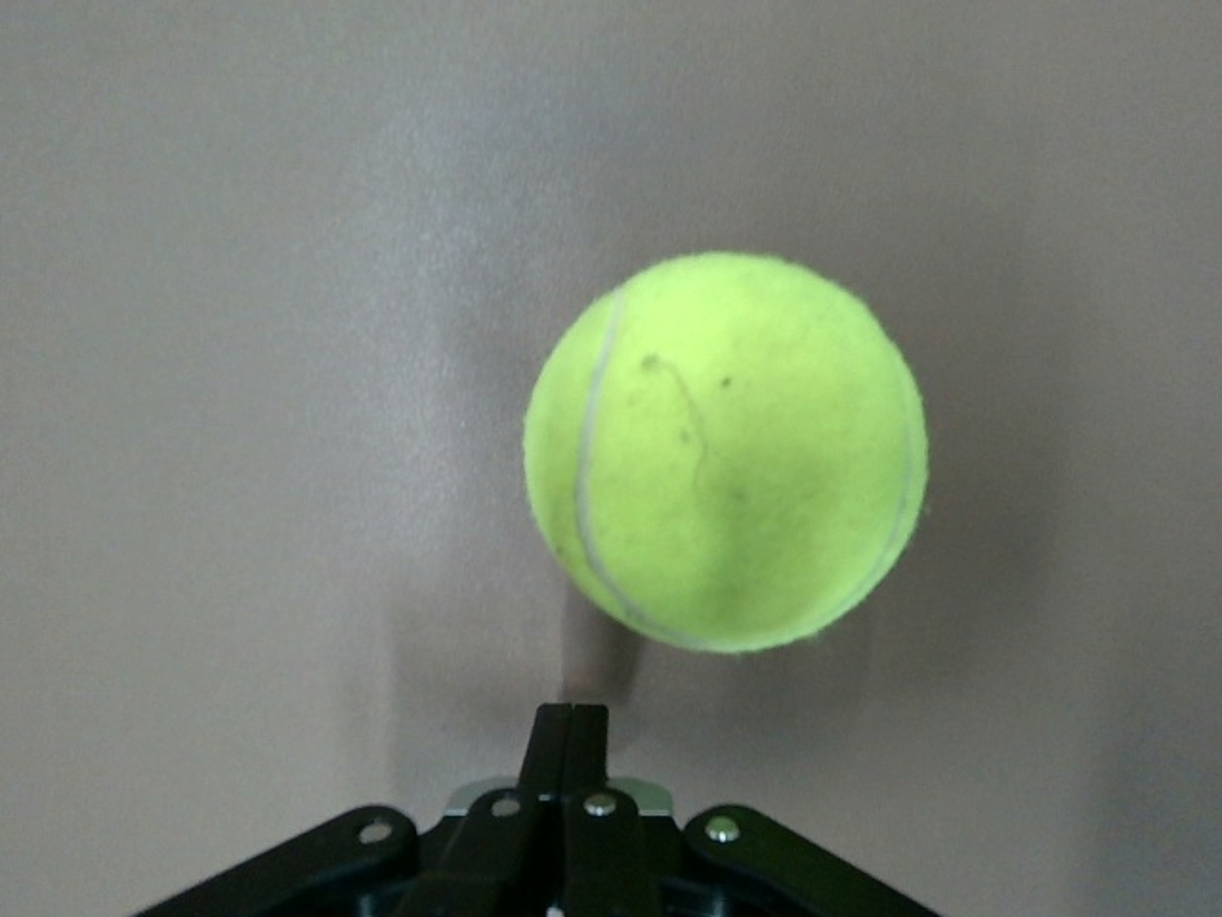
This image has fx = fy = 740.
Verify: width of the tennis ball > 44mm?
Yes.
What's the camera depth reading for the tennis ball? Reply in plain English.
I'd say 96mm.
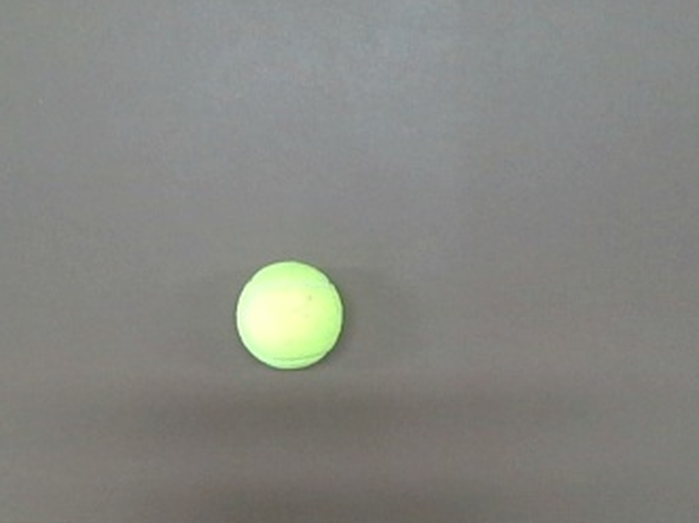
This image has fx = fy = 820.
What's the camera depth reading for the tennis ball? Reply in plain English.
I'd say 482mm.
